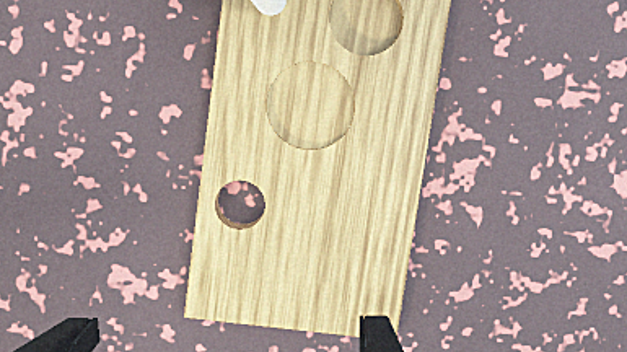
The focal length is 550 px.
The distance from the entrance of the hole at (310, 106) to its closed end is 0.3 cm.
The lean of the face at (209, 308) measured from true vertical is 90 degrees.
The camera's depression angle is 80 degrees.
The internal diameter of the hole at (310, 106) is 3.5 cm.
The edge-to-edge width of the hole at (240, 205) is 2.0 cm.
